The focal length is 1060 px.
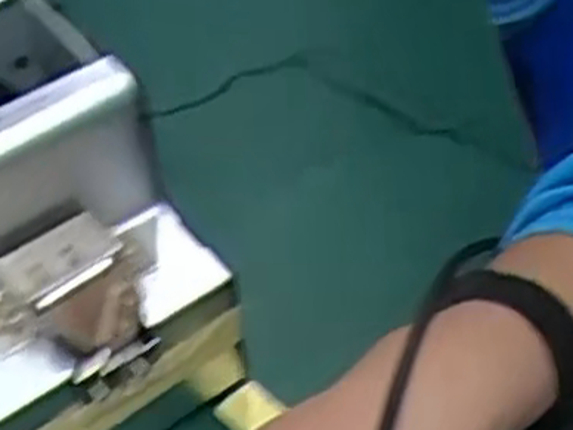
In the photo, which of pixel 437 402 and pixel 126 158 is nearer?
pixel 437 402

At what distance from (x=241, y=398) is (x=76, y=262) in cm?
11.3

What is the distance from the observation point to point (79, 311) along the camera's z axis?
0.41m

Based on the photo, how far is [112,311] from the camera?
41.3 centimetres

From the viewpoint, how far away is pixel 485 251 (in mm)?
455

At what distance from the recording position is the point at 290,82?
58.2cm

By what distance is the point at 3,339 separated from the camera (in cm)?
41.3

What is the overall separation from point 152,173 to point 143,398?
0.10m

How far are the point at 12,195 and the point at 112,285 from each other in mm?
52

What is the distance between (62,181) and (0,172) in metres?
0.03

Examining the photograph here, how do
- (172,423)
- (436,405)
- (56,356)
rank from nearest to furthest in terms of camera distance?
(436,405)
(56,356)
(172,423)

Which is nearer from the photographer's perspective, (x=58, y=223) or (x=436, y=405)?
(x=436, y=405)

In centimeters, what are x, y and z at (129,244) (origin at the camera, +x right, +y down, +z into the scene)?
(-6.5, 1.2, 43.7)

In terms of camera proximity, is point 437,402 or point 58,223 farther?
point 58,223

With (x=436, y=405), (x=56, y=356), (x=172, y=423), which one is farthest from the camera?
(x=172, y=423)

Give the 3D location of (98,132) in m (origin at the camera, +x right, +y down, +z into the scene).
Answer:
(-0.076, -0.033, 0.428)

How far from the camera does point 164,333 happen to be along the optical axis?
0.43m

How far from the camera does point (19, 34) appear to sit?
1.532 ft

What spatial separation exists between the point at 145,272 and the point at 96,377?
0.157 ft

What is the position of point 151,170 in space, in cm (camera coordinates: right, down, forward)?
(-6.0, -1.9, 46.6)

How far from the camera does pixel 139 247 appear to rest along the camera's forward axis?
44.0 cm

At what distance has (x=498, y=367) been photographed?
359 millimetres

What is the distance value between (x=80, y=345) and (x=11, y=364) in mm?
28
